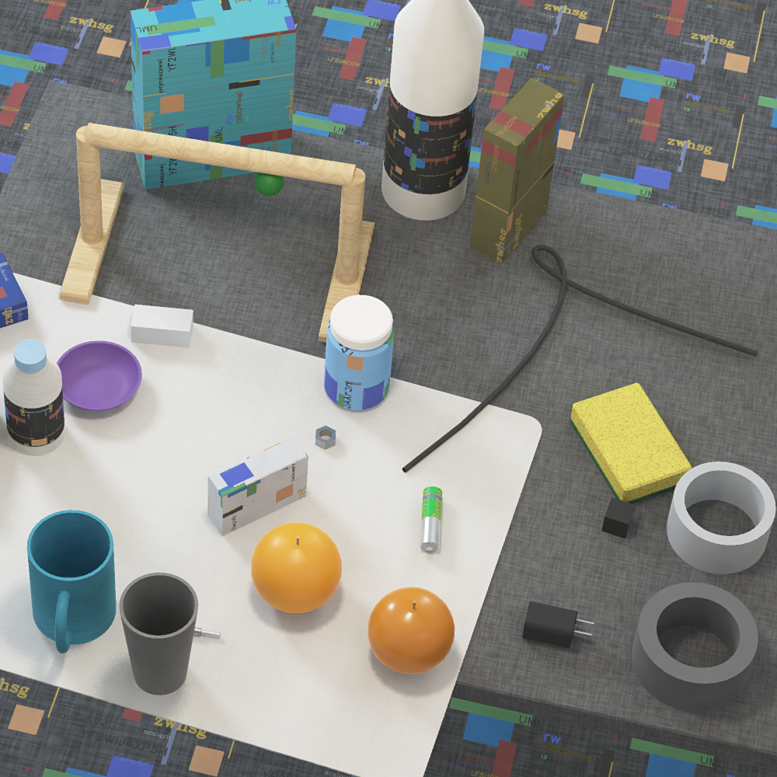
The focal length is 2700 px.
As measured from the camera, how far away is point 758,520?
2562 millimetres

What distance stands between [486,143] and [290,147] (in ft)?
0.825

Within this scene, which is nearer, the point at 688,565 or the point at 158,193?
the point at 688,565

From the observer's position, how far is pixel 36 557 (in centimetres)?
243.2

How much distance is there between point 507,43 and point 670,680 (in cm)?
158.4

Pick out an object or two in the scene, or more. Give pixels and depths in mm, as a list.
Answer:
- battery [430, 519]: 2536 mm
- bowl [99, 375]: 2637 mm

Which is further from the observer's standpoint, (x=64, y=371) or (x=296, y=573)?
(x=64, y=371)

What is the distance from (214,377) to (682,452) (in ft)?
1.516

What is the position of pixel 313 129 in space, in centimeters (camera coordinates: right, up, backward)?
(-10.2, 35.4, -368.7)

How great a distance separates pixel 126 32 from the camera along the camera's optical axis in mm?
3781

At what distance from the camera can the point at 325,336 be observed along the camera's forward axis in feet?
8.778

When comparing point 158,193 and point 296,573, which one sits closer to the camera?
point 296,573

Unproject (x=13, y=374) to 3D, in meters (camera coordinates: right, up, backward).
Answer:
(-0.348, 0.013, -2.508)

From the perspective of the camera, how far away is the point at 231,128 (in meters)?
2.759

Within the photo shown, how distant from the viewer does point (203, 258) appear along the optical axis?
2746 millimetres

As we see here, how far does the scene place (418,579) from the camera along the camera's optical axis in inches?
99.04

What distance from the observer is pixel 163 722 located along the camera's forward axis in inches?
121.97

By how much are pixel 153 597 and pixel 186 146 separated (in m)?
0.469
